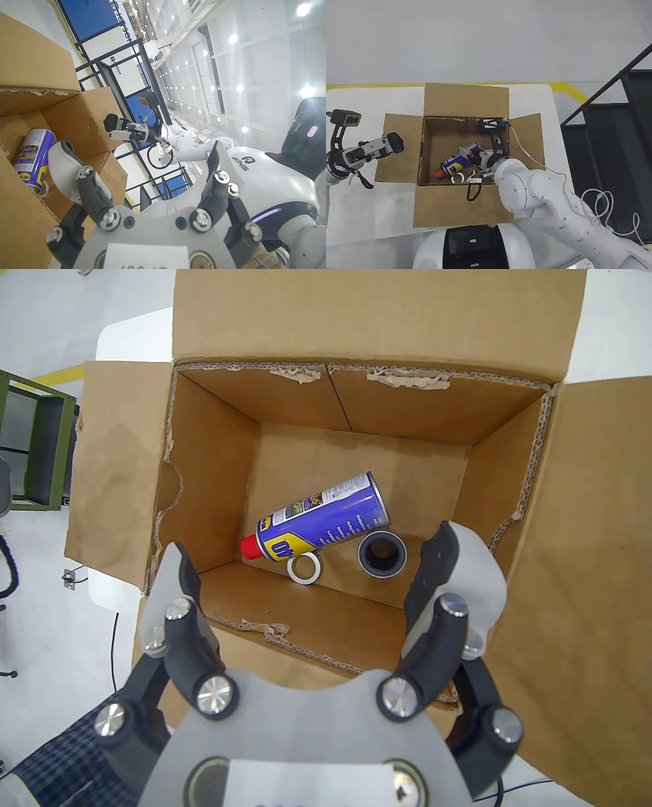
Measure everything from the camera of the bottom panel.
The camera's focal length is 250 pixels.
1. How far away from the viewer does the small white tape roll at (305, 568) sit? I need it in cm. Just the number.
35.6
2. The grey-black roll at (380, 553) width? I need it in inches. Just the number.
2.1
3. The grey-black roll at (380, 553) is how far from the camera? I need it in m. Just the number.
0.283
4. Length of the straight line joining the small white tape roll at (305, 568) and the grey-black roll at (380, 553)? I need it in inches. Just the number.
4.7
